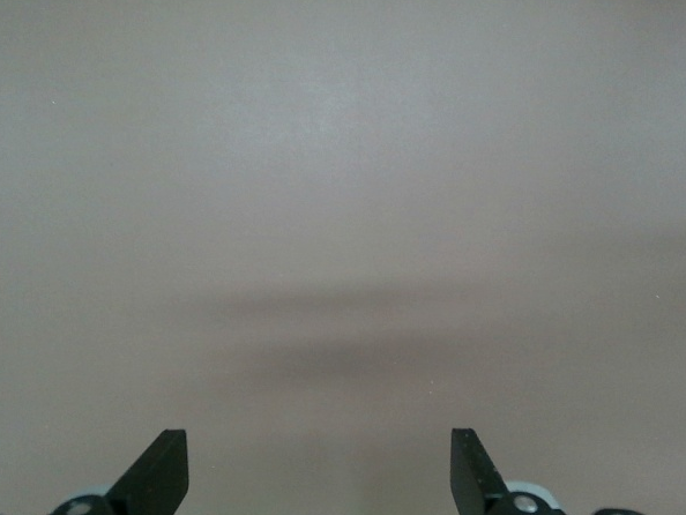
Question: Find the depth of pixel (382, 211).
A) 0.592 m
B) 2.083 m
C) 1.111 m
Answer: A)

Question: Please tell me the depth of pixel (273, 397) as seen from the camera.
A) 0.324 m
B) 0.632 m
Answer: B)

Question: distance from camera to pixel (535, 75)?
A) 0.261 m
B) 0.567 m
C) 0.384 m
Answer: B)

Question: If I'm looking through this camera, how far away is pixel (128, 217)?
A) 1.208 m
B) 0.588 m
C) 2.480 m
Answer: B)

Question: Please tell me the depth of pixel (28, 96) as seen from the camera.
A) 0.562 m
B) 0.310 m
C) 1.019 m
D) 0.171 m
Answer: A)

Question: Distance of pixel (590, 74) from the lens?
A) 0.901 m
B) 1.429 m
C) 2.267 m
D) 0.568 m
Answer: D)

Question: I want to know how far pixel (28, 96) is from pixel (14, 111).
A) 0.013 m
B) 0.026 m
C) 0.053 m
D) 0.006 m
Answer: B)

